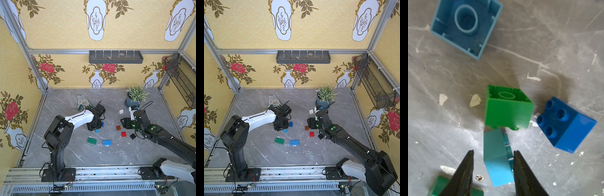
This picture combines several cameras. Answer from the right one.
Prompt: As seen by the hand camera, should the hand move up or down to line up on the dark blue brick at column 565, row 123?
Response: Up.

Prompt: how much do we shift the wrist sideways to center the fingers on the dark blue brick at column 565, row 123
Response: 5.6 centimetres to the right.

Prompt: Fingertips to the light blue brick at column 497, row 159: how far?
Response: Roughly 1.0 centimetres.

